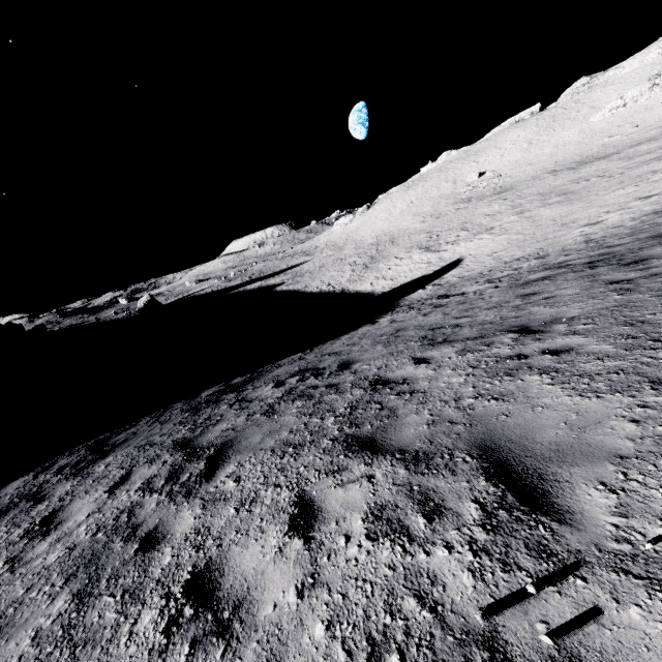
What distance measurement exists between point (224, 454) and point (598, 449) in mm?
4698

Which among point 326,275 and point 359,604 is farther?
point 326,275

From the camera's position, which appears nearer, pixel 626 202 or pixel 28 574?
pixel 28 574

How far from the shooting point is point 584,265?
34.9ft

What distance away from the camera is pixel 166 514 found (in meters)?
4.21

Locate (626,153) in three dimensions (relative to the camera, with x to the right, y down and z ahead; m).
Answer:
(32.65, -19.61, 36.59)

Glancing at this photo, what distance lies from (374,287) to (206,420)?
30.7 meters

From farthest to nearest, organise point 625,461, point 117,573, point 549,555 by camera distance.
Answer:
1. point 117,573
2. point 625,461
3. point 549,555

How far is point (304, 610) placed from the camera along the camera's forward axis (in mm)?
2354

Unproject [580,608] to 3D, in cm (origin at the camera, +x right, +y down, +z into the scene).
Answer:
(135, 150, 179)

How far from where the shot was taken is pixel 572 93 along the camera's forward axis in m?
64.1

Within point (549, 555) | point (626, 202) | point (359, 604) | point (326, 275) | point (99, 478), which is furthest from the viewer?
point (326, 275)

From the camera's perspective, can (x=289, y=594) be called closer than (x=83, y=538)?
Yes

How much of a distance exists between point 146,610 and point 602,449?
4.12 meters

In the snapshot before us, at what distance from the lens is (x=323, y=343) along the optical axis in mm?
16734

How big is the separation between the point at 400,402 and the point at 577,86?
3531 inches

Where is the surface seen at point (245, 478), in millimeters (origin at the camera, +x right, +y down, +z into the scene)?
(-1111, 1919, 4309)

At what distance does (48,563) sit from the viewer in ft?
13.1

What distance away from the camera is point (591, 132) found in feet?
165

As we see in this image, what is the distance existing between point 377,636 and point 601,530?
1568 millimetres

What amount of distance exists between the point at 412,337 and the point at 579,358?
5.21m

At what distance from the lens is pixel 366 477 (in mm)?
3436

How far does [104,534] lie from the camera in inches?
166
